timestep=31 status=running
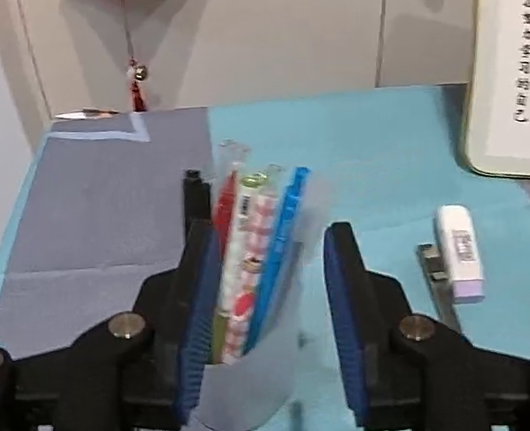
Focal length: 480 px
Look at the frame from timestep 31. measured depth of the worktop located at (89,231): 35cm
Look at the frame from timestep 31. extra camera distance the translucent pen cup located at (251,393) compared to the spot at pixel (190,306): 13cm
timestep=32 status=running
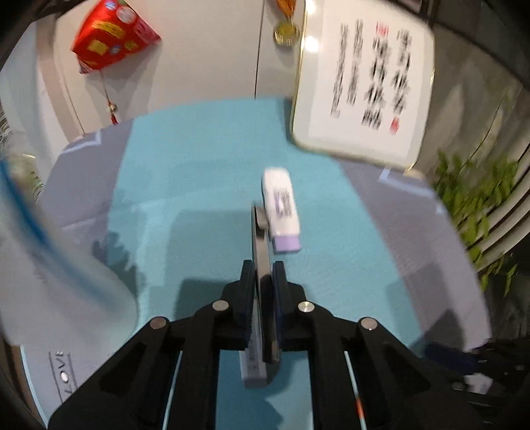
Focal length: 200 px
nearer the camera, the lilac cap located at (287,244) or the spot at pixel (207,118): the lilac cap located at (287,244)
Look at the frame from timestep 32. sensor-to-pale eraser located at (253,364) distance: 10cm
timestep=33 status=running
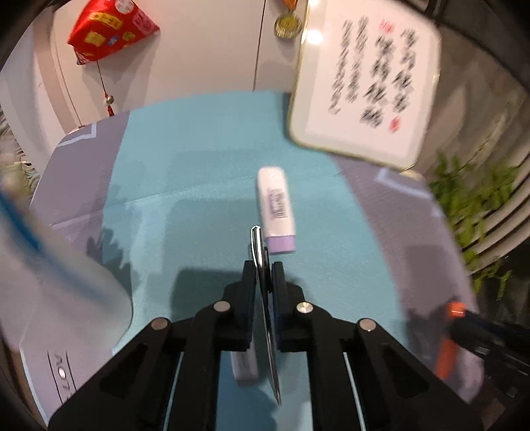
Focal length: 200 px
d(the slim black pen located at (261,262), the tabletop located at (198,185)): 10cm
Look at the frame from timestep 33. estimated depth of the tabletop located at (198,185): 18cm
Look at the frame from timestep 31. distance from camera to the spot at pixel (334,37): 64cm
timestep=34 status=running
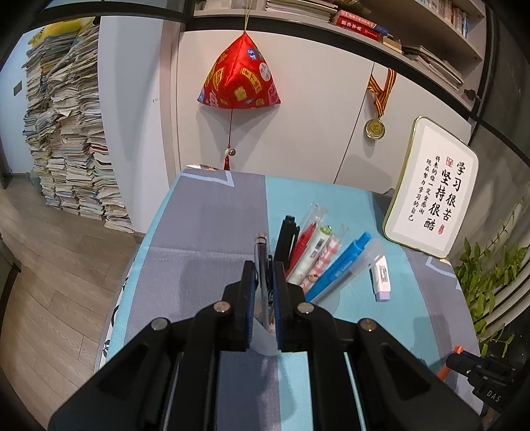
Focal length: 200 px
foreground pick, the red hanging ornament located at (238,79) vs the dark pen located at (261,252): the dark pen
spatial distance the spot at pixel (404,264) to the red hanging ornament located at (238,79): 45cm
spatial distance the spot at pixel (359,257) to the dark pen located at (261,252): 6cm
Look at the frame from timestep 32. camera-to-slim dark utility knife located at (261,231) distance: 15cm
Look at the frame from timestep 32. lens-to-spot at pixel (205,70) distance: 38cm
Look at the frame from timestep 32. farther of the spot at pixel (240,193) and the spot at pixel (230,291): the spot at pixel (240,193)
